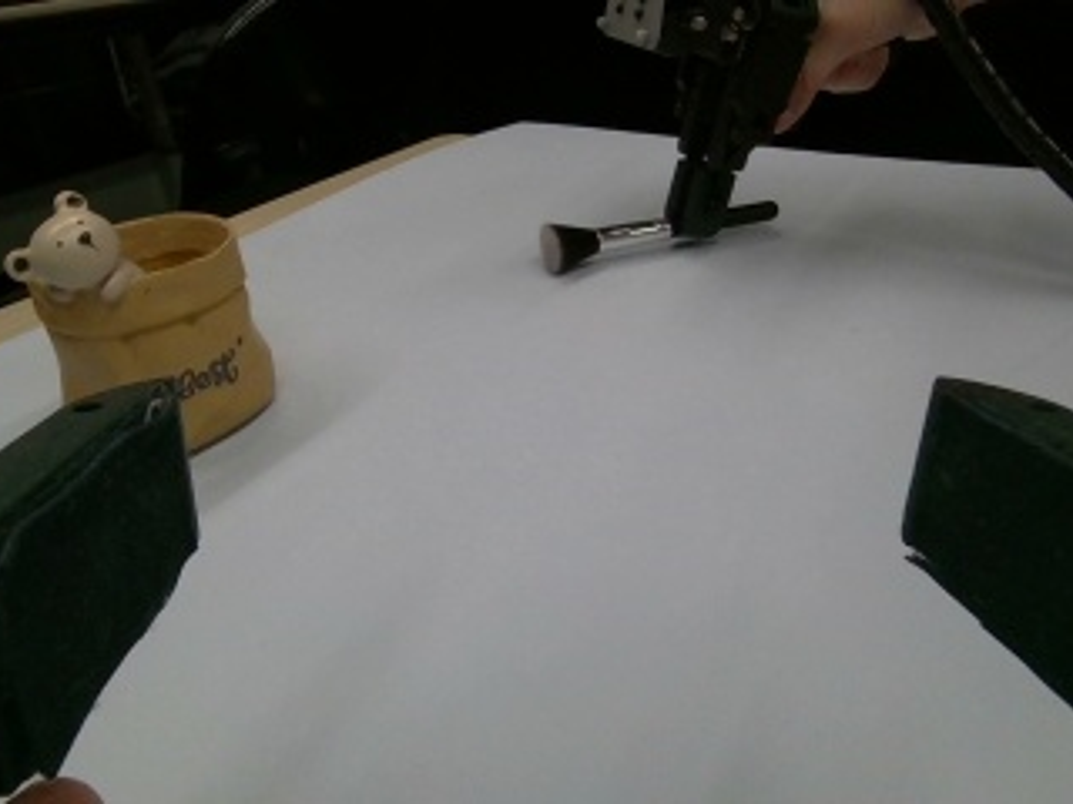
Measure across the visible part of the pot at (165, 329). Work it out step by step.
True size ≈ 9.6 cm
Edge pixels: (103, 216), (208, 444)
Size in pixels = √((208 - 103)² + (444 - 216)²) = 251 px
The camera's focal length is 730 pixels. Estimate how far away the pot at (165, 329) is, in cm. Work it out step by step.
Distance = focal length · true size / size in pixels = 730 · 9.6 / 251 = 27.9 cm
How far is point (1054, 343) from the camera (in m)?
0.330
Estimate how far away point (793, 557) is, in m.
0.236
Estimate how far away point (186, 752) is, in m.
0.192
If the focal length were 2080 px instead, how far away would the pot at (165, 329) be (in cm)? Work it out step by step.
Distance = focal length · true size / size in pixels = 2080 · 9.6 / 251 = 79.6 cm
